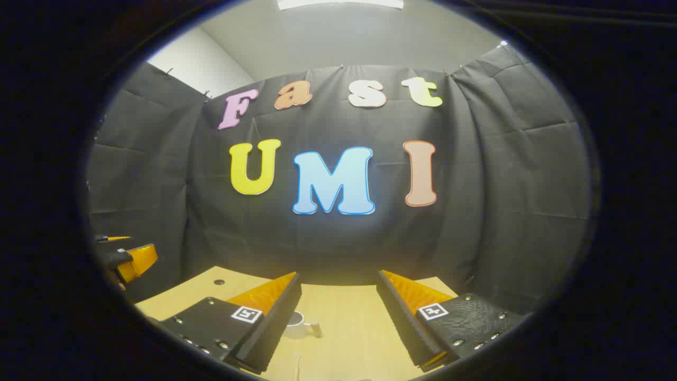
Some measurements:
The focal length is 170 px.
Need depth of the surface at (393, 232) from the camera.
26.9 inches

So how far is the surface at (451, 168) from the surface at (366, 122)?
18.6 inches

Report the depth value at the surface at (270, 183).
29.5 inches

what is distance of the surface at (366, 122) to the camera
28.5 inches

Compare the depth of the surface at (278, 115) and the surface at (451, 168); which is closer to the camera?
The surface at (451, 168)

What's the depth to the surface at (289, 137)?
30.0 inches

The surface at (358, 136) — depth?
28.5 inches

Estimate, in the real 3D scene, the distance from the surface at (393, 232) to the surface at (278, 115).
34.3 inches

